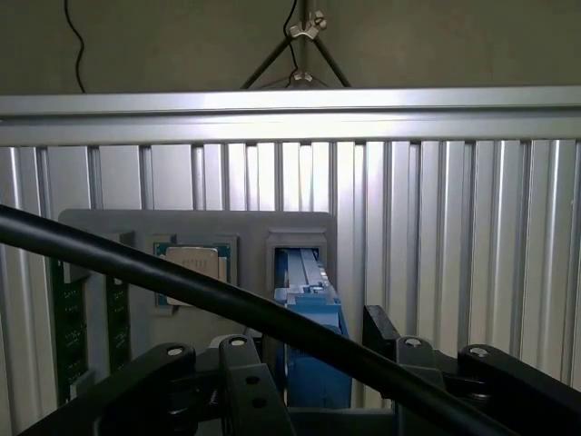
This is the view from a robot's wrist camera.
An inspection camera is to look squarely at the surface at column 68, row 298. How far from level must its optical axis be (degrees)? 12
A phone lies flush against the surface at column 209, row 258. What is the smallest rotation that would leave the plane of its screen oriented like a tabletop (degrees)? 6
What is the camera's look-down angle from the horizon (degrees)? 86
